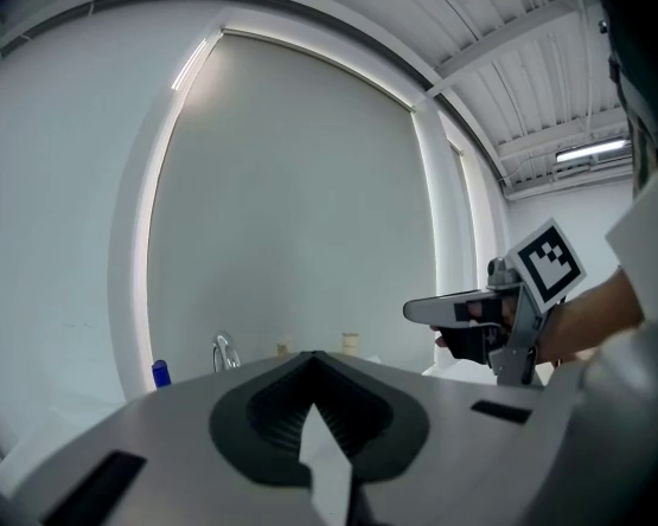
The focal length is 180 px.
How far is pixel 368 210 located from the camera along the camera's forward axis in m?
0.80

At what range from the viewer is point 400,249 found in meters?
0.90

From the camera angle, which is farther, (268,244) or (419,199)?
(419,199)

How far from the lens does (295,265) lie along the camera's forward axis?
0.60m

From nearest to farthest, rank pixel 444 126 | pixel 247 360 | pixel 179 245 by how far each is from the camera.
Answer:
pixel 179 245 < pixel 247 360 < pixel 444 126

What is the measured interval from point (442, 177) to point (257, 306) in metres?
1.38

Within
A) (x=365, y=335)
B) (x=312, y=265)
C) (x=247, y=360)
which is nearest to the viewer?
(x=247, y=360)

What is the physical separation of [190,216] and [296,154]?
0.45 m

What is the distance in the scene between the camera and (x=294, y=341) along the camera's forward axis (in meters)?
0.57

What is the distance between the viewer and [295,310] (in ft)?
1.91

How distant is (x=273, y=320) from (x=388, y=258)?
0.59m

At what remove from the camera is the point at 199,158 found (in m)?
0.45

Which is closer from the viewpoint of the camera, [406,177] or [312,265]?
[312,265]

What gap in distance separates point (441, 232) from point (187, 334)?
1404 millimetres

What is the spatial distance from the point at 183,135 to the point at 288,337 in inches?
30.92

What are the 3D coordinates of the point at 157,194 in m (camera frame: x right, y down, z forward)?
(-0.504, -0.211, 0.375)

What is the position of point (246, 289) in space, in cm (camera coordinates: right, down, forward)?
(-25.1, 8.1, 50.4)

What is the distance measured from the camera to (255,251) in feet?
1.73

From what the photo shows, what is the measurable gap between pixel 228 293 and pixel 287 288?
0.620ft

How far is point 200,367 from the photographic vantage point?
1.330 ft

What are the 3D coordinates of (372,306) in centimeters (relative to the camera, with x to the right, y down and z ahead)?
(19.5, 19.0, 77.1)

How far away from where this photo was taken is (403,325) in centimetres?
88.2
